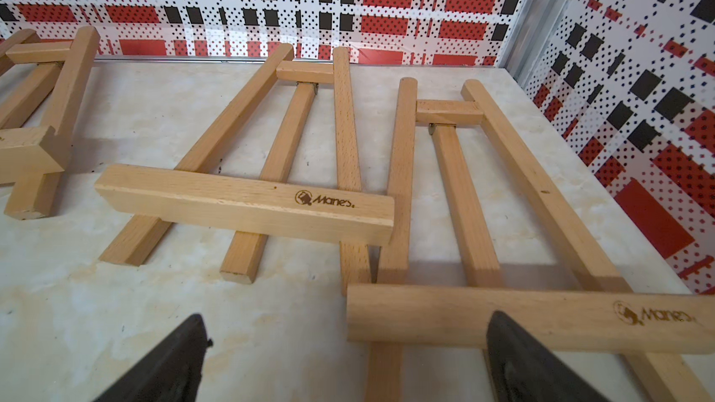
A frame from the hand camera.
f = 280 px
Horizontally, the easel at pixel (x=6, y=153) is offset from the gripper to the left.
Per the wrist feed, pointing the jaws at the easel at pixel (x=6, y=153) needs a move up.
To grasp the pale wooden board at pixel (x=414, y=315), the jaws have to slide right.
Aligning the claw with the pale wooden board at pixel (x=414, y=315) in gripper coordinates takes 35 mm to the right and 32 mm down.
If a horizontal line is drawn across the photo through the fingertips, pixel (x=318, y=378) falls below it.
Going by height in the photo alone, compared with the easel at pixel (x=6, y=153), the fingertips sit lower.
